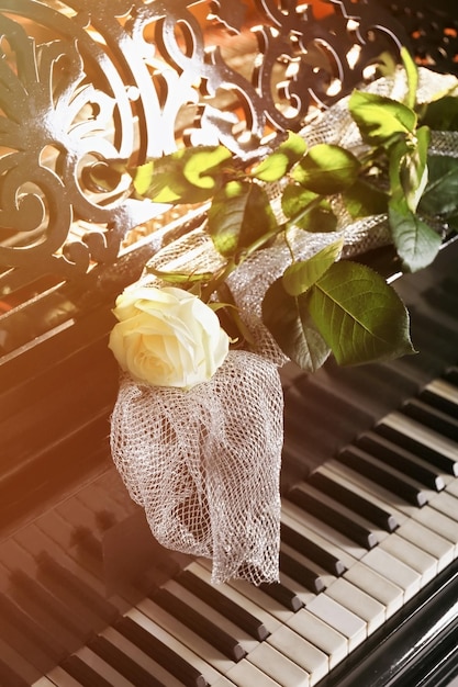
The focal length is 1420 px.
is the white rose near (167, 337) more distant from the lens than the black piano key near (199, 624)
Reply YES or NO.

NO

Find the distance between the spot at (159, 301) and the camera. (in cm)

100.2cm

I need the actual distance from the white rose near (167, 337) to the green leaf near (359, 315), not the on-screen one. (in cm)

16.8cm

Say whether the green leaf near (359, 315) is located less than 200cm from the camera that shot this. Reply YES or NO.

YES

